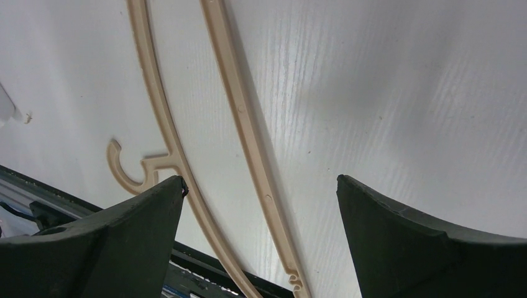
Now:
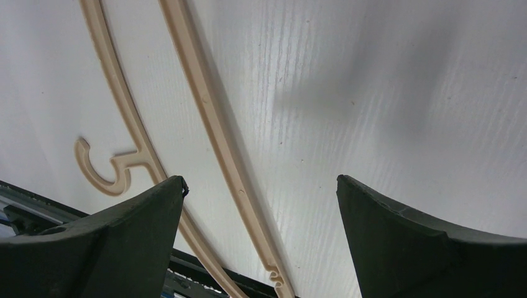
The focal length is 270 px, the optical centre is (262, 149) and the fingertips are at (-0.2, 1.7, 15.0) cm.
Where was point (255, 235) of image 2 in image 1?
[278, 239]
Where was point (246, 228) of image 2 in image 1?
[270, 232]
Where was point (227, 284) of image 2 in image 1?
[246, 286]
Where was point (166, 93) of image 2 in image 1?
[202, 101]
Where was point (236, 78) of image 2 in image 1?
[270, 90]
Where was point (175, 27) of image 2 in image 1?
[217, 43]
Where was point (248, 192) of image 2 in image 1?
[275, 198]
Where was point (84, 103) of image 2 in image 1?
[121, 108]
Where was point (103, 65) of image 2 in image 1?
[144, 74]
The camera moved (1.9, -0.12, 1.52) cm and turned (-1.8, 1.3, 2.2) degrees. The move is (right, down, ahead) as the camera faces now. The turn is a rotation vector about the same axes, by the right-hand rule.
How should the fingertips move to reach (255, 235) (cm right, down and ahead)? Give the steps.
Same point in image 1: (278, 239)
Lens distortion: small
Corrected for the turn = (278, 239) rotated by (1.8, -1.3, -2.2) degrees = (275, 229)
Parallax in x = 275 - 255 = 20 px
Pixels from centre = 275 - 262 = 13 px
Depth = (focal length · move right - pixels from centre · move ahead) / parallax = (270 · 1.9 - 13 · 1.52) / 20 = (513 - 19.76) / 20 = 493.24 / 20 = 24.7 cm
Right of the camera = (x - centre x) · depth / focal length = (255 - 262) · 24.7 / 270 = -0.6 cm
Down from the camera = (y - centre y) · depth / focal length = (235 - 149) · 24.7 / 270 = 7.9 cm
From the fingertips = (right, down, depth) - fingertips = (-0.6, 7.9, 24.7) - (-0.2, 1.7, 15.0) = (-0.4, 6.2, 9.7) cm
Between the fingers? no
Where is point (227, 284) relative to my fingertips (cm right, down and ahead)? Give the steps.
Same point in image 1: (246, 286)
Lens distortion: small
Corrected for the turn = (246, 286) rotated by (1.8, -1.3, -2.2) degrees = (245, 276)
Parallax in x = 245 - 227 = 18 px
Pixels from centre = 245 - 262 = -17 px
Depth = (focal length · move right - pixels from centre · move ahead) / parallax = (270 · 1.9 - (-17) · 1.52) / 18 = (513 - (-25.84)) / 18 = 538.84 / 18 = 29.9 cm
Right of the camera ≈ -3.9 cm
Down from the camera ≈ 15.1 cm
From the fingertips = (right, down, depth) - fingertips = (-3.9, 15.1, 29.9) - (-0.2, 1.7, 15.0) = (-3.7, 13.4, 14.9) cm
Between the fingers? no
